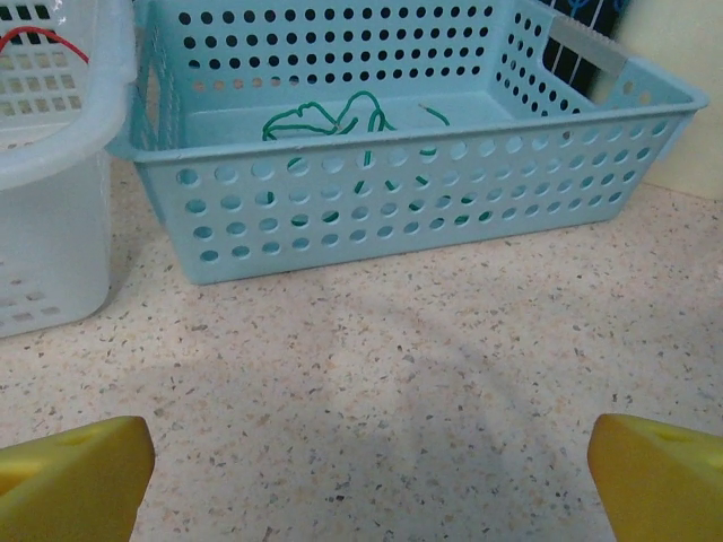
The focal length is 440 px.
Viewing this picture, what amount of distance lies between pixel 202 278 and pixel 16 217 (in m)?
0.091

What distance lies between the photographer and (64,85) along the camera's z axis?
0.306 metres

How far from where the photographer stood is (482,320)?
0.226 m

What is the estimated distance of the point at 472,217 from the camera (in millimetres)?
245

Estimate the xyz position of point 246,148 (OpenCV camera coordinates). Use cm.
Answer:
(-4.5, -5.0, 17.2)

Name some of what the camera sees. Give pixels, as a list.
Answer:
- dark green cable (328,116)

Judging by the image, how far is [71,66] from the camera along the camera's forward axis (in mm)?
301

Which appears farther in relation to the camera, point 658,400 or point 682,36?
point 682,36

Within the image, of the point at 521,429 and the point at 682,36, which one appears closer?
the point at 521,429

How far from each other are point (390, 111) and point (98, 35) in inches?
9.04

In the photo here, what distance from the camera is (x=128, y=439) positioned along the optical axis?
0.086 meters

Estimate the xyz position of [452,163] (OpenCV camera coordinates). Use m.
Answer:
(0.042, -0.053, 0.209)

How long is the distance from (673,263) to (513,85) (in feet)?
0.657

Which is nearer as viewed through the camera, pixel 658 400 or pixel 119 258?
pixel 658 400

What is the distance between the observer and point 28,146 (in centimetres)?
12.3

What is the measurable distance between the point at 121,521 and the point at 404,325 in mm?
154

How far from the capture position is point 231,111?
354mm

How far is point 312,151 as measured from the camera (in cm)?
18.1
